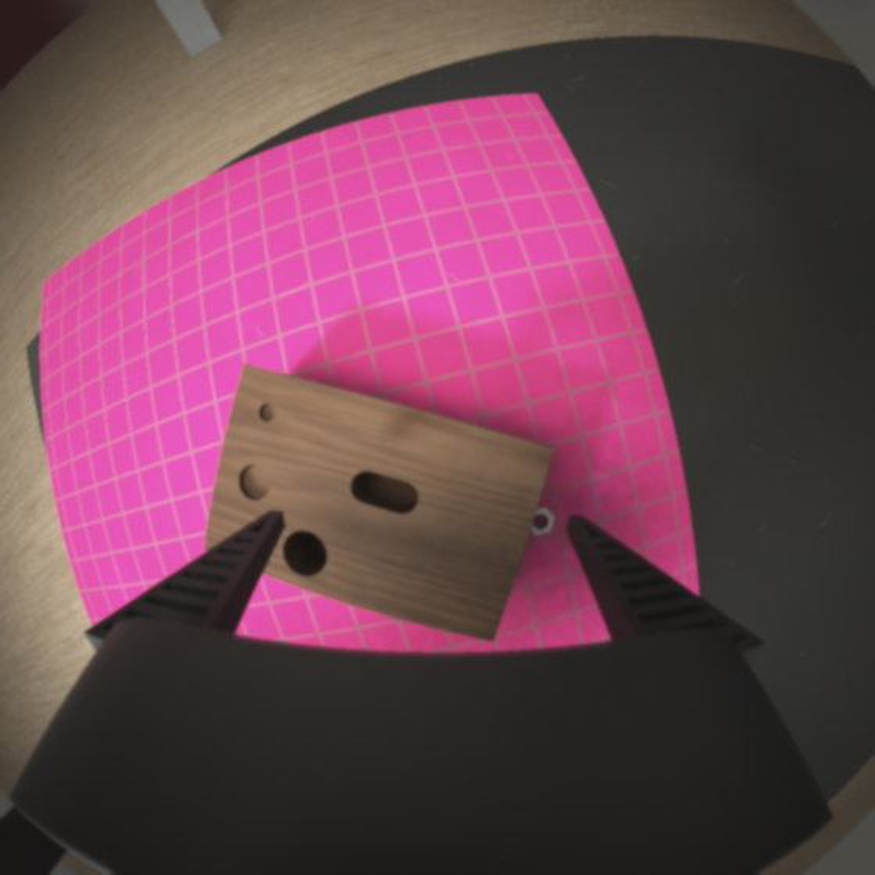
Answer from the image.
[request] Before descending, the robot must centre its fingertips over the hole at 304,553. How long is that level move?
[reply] ~0.06 meters
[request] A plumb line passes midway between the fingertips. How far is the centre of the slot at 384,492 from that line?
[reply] ~0.02 meters
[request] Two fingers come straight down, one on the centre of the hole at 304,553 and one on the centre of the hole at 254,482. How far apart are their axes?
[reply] ~0.04 meters
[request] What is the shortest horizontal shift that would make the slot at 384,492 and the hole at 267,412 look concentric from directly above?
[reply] ~0.06 meters
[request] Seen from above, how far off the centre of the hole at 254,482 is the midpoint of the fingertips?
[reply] ~0.07 meters
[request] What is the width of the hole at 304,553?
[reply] ~0.02 meters
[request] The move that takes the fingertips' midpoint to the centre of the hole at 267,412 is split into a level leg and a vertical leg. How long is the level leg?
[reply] ~0.08 meters
